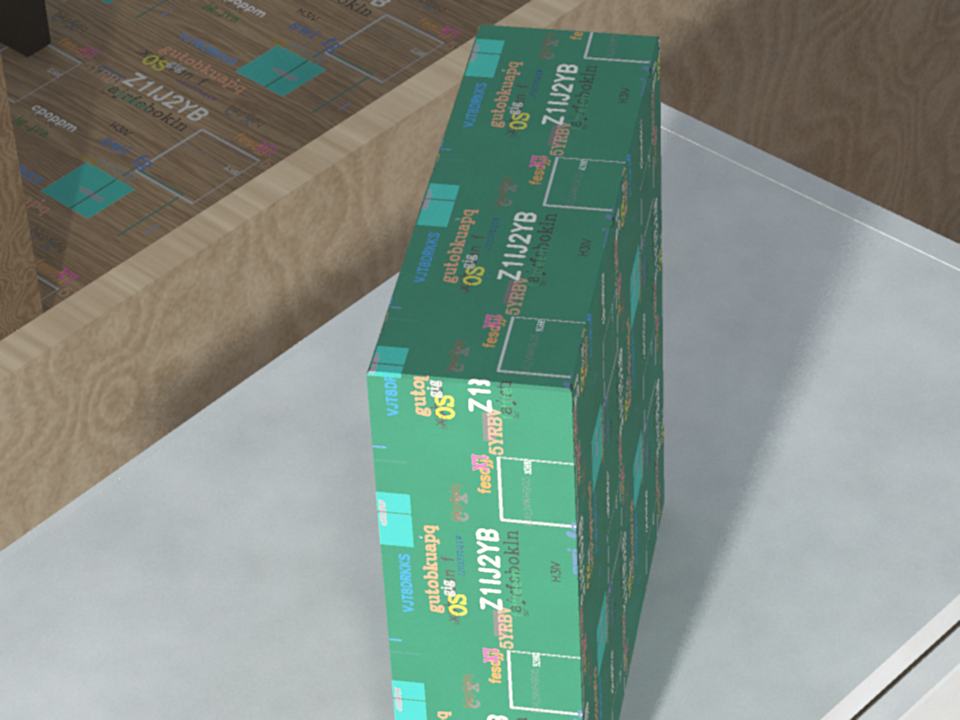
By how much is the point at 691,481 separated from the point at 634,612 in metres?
0.084

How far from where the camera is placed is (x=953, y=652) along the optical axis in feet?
3.596

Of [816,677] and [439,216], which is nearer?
[439,216]

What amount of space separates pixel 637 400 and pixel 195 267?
1.505 feet

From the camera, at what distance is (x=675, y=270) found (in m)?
1.236

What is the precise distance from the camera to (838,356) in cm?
119.3

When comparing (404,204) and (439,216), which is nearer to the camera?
(439,216)

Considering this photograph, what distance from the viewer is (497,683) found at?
3.160 feet

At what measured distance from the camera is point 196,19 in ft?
11.423

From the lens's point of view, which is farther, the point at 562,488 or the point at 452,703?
the point at 452,703

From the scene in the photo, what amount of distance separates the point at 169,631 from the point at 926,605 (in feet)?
0.824

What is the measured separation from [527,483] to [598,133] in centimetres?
12.2

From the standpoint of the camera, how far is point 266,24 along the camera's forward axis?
3.469m

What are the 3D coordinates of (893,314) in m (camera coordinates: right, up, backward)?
(0.151, 0.017, -1.210)

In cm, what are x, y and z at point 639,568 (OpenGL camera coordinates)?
(5.2, -6.8, -107.9)

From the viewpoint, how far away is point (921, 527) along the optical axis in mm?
1122

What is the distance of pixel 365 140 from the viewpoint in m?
1.511
